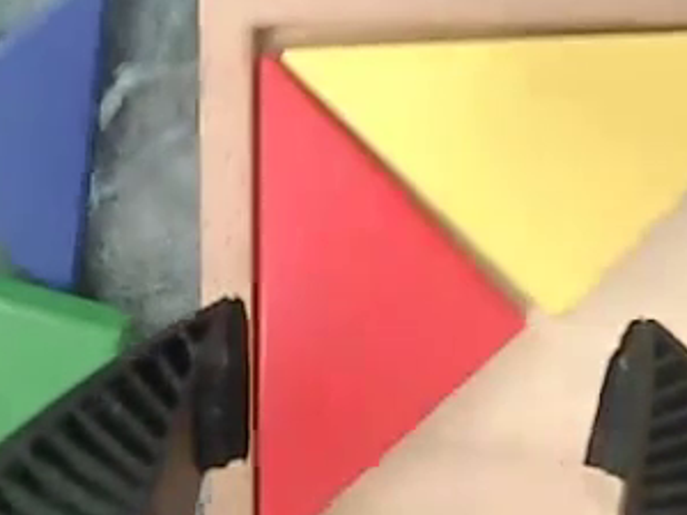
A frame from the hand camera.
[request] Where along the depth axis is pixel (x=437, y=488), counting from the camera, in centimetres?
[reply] 21.4 centimetres.
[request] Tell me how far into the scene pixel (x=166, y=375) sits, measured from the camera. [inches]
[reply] 4.4 inches.
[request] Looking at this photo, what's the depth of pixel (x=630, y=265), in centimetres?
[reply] 19.6 centimetres.
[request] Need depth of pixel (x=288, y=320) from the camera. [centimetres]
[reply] 20.1 centimetres.
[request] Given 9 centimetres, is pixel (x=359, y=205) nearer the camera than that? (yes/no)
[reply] No.
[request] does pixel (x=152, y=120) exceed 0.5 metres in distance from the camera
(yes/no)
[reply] No.
